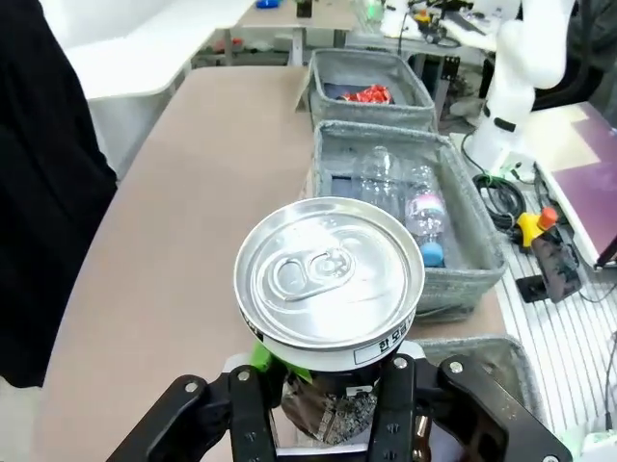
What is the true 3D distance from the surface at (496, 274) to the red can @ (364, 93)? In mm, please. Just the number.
497

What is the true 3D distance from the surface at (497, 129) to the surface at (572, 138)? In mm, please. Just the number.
345

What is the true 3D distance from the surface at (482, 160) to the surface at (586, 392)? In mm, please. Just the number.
602

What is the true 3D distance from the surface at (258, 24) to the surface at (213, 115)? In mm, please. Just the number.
1063

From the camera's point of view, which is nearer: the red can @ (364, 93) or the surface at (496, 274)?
surface at (496, 274)

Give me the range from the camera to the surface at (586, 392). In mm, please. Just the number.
450

